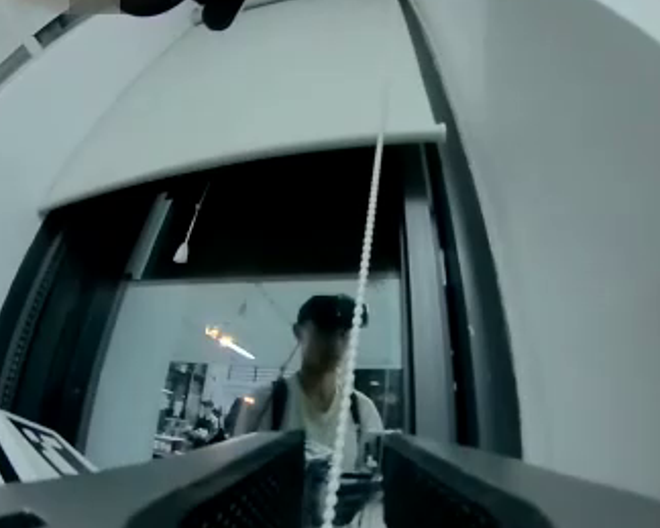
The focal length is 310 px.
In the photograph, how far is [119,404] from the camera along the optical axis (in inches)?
21.67

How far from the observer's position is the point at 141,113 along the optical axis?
568mm

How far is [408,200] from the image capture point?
0.383m

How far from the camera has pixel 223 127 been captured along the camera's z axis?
0.451 metres

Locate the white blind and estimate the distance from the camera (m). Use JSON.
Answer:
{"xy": [241, 102], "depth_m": 0.488}

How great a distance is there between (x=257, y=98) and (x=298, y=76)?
8.9cm

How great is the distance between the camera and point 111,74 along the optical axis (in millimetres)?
634

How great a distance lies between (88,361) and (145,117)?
0.515 meters

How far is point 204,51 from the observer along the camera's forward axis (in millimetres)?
707

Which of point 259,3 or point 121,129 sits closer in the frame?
point 121,129

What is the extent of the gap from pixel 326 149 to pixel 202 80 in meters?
0.416

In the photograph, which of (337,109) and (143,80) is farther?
(143,80)

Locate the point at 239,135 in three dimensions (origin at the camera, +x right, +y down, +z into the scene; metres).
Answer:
(-0.133, -0.189, 0.428)

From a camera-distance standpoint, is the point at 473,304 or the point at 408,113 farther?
the point at 408,113

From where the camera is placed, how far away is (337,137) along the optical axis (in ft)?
1.260

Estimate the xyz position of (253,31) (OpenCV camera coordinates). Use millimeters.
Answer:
(-212, -634, 723)

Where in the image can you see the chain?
(365, 253)

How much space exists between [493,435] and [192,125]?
586 mm

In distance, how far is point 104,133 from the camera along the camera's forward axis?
0.563 m
